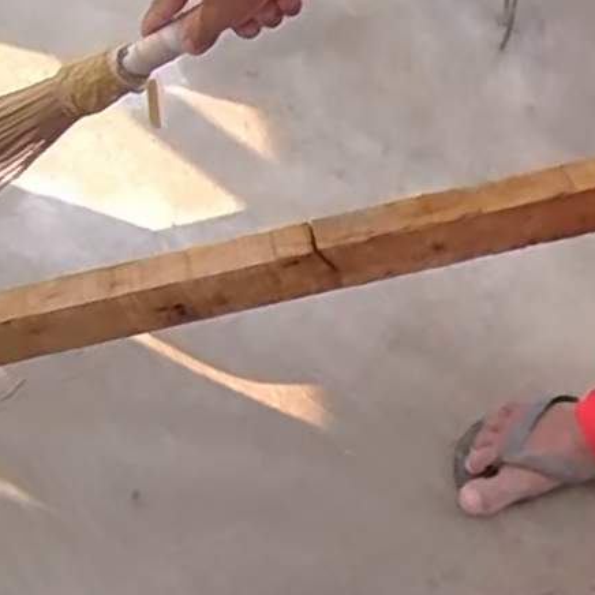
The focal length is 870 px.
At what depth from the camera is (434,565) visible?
2.829 feet

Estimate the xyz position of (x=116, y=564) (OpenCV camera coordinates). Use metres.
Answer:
(-0.172, 0.255, 0.867)

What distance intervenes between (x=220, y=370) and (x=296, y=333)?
0.099 meters

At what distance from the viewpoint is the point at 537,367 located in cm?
100.9

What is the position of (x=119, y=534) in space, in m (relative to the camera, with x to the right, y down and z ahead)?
(-0.173, 0.231, 0.882)

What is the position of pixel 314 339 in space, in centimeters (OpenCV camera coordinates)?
(2.2, 4.7, 101.7)

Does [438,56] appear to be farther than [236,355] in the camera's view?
Yes

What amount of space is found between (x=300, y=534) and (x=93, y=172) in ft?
1.800

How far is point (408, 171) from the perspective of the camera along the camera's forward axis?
1.151m

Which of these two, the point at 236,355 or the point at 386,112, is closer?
the point at 236,355

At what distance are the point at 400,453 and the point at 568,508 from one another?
179 millimetres

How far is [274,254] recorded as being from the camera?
70.8 cm

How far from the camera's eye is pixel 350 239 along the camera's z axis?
2.309 ft

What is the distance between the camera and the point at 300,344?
100.3 centimetres

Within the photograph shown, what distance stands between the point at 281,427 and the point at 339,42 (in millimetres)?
726

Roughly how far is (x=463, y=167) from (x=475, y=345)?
11.31 inches

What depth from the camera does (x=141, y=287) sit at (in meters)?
0.713

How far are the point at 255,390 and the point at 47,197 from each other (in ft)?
1.315

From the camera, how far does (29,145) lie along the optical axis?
77.1 cm

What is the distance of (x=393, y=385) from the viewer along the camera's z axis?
981 millimetres
